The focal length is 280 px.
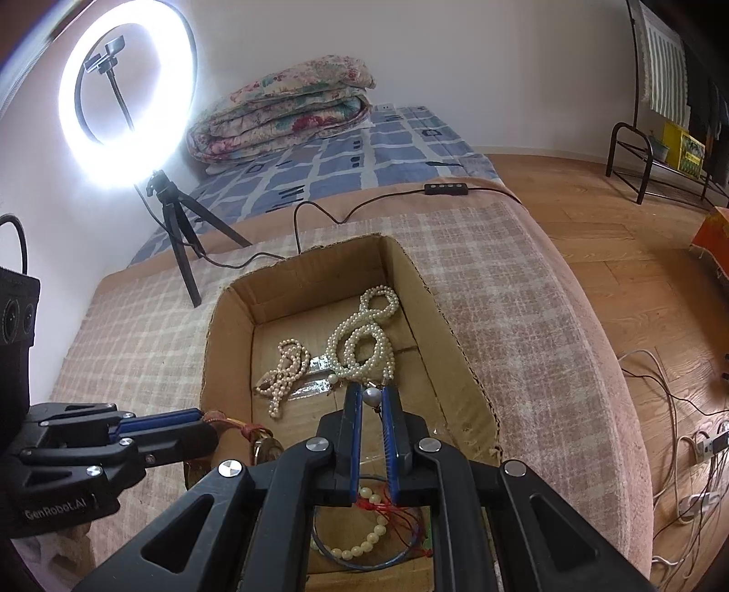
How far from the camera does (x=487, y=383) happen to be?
202mm

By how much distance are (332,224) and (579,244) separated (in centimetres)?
86.0

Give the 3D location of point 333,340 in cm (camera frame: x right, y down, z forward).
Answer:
(-2.9, 2.1, 24.4)

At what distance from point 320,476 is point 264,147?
1129 millimetres

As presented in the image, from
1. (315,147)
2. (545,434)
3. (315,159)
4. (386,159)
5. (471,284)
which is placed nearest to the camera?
(545,434)

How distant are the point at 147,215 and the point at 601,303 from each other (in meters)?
1.436

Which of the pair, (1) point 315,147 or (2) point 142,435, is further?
(1) point 315,147

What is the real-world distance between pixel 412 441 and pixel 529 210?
1113mm

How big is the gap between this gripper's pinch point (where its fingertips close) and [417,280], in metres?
0.106

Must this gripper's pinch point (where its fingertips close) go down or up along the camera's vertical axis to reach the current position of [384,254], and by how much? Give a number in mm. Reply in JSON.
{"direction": "up", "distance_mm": 95}

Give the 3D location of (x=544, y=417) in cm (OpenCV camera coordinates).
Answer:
(13.3, 7.6, 17.0)

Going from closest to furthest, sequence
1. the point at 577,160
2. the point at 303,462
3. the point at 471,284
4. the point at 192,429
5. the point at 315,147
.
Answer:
the point at 303,462, the point at 192,429, the point at 471,284, the point at 315,147, the point at 577,160

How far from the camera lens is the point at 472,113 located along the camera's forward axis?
112.8 cm

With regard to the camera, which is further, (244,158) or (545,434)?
(244,158)

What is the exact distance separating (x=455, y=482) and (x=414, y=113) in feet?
4.302

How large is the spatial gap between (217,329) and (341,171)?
0.511m

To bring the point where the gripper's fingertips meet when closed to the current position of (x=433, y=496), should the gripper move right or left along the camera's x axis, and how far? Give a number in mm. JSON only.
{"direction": "right", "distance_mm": 18}

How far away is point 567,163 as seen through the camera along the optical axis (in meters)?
1.145

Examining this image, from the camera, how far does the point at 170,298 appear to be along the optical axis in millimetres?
378

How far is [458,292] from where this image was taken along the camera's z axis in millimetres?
267

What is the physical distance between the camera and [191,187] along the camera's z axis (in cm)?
90.5

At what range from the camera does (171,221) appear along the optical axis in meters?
0.307

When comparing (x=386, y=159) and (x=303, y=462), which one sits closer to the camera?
(x=303, y=462)

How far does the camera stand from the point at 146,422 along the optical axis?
0.334 feet

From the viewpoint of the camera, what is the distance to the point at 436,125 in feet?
2.561

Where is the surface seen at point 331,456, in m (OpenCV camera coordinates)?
(-0.011, 0.042, 0.076)

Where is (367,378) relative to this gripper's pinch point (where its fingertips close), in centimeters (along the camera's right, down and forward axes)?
(-0.1, 1.2, 8.8)
